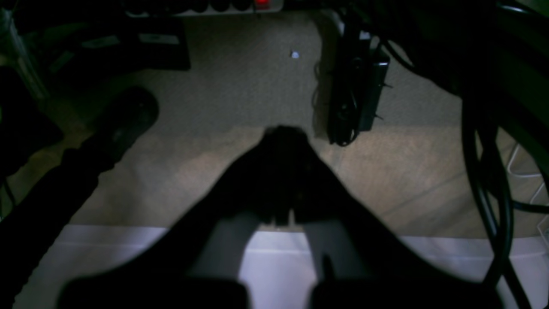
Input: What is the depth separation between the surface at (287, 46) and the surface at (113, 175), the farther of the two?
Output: 32.1 centimeters
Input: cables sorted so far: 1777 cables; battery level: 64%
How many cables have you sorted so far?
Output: I have sorted 1777 cables so far.
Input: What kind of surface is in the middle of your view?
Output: A flat, dull grey-brown surface
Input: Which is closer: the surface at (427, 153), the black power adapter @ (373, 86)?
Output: The black power adapter @ (373, 86)
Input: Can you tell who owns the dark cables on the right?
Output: No, I can't tell from the photo
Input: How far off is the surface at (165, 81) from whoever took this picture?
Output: 65.4 centimeters
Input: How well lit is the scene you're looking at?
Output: Very dim and dark
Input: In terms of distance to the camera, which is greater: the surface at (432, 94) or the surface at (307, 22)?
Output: The surface at (432, 94)
